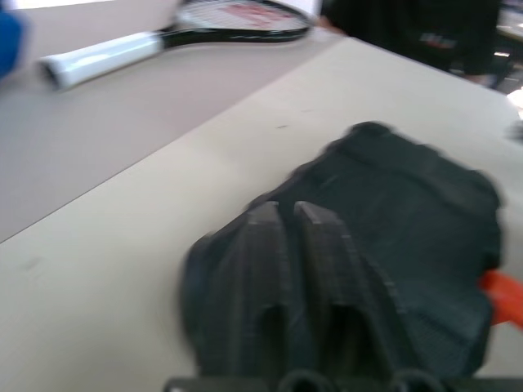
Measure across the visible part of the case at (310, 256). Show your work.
Actual size ≈ 18.0 cm
Opposite edges: (186, 256), (501, 256)
Apparent size = 501 - 186 = 315 px
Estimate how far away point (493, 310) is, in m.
0.16
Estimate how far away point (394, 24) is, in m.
0.87
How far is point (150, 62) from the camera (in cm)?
34.6
